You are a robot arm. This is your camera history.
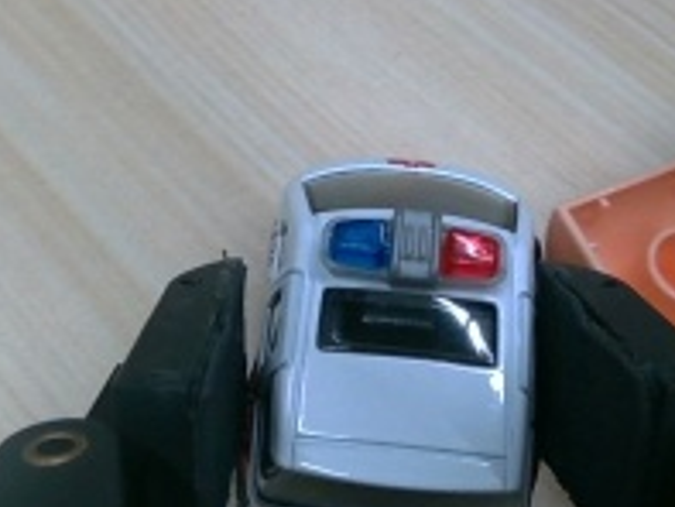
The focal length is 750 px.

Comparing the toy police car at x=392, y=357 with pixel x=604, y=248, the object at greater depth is pixel x=604, y=248.
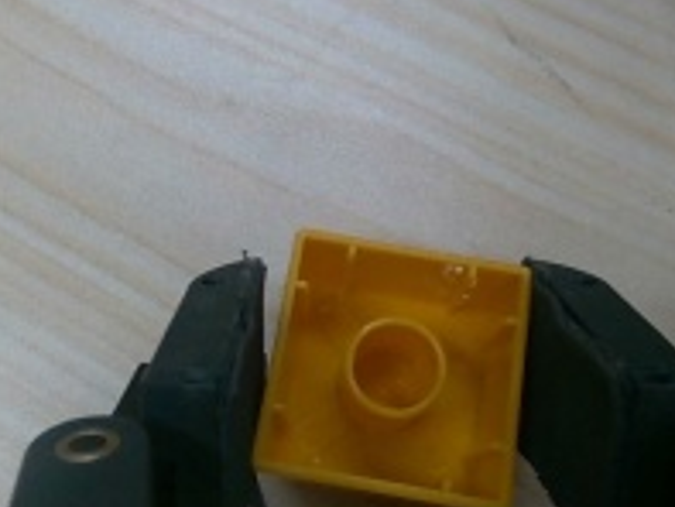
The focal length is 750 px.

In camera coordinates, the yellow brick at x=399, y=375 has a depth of 91 millimeters.
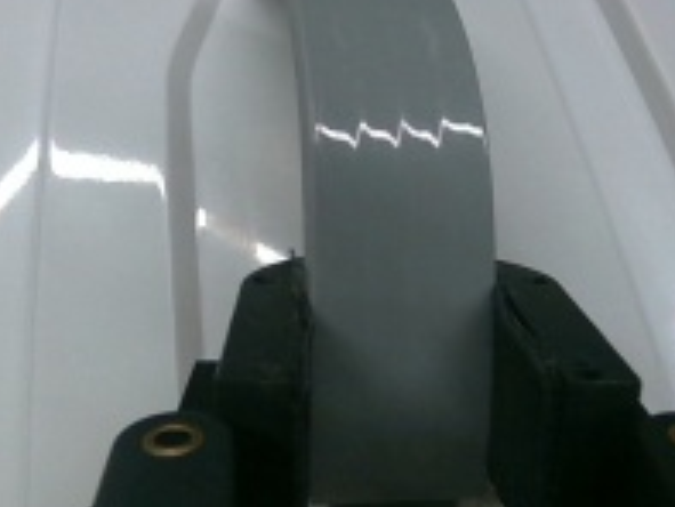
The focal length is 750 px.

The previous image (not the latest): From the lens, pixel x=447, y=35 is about 138 millimeters away.
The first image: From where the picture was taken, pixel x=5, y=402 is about 120 millimeters away.
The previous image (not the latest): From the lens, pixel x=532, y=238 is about 125 millimeters away.
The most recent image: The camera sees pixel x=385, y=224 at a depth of 93 millimeters.
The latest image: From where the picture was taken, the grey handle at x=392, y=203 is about 94 millimeters away.
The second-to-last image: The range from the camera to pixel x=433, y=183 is 128 millimeters.
